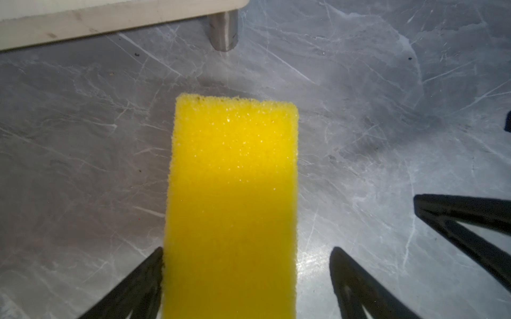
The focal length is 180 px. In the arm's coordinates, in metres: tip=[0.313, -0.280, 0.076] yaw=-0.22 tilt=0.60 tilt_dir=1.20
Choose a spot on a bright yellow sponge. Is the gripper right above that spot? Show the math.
Bright yellow sponge: at (229, 246)
Where the gripper would land: (247, 259)
Error right in the picture: about -0.010 m
Error up in the picture: about 0.008 m
Picture right, in the arm's axes = (cos(yaw), sin(yaw)) = (cos(-0.22), sin(-0.22)) = (0.976, -0.218)
Picture up, in the arm's axes = (-sin(yaw), cos(yaw)) = (0.218, 0.976)
Move = error right * picture right + error up * picture up = -0.010 * (0.976, -0.218) + 0.008 * (0.218, 0.976) = (-0.008, 0.010) m
New position = tip + move = (0.313, -0.280) + (-0.008, 0.010) = (0.305, -0.270) m
Distance to move = sqrt((-0.008)^2 + 0.010^2) = 0.013 m
Lined up (within 0.02 m)? 0.013 < 0.02, so yes
